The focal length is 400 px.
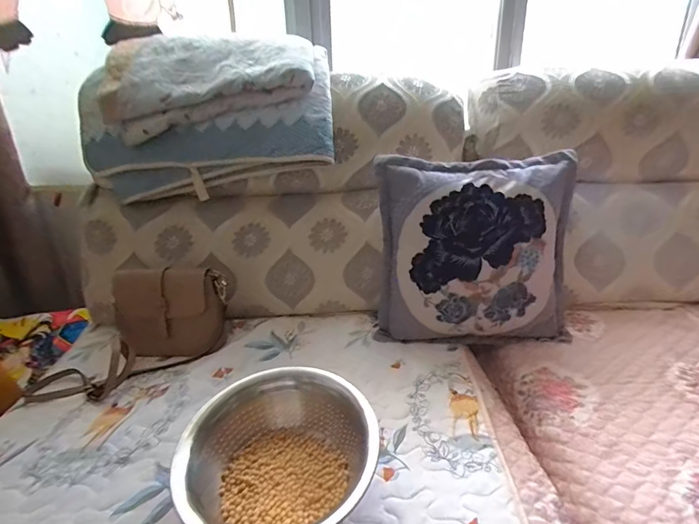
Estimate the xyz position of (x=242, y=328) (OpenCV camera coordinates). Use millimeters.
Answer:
(-242, 150, 914)

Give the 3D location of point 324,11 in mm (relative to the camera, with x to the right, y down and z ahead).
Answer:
(-74, -753, 1214)

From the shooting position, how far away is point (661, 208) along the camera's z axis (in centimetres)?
89.1

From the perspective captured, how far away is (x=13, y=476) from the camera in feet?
2.012

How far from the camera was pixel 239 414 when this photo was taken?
0.613 meters

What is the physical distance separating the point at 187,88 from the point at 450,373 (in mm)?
831

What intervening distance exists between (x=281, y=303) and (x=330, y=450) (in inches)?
16.11

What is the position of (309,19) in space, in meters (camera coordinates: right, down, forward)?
(-0.123, -0.742, 1.235)

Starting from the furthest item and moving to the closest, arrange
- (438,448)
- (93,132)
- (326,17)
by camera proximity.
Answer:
(326,17), (93,132), (438,448)

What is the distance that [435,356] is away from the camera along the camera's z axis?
802 mm

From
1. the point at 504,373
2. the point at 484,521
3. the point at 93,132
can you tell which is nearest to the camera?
the point at 484,521

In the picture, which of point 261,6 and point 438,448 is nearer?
point 438,448

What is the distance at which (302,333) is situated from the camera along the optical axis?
0.901m

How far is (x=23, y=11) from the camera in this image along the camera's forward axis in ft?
3.828

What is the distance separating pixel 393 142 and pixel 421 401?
22.41 inches

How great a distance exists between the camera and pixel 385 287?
858 millimetres

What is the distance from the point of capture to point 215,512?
529mm

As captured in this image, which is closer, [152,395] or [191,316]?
[152,395]

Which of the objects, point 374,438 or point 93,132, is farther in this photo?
point 93,132

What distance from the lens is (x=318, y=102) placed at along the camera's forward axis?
869mm

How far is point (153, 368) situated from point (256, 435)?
1.069ft

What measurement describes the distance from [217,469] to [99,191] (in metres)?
0.755

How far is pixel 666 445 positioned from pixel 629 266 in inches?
16.92
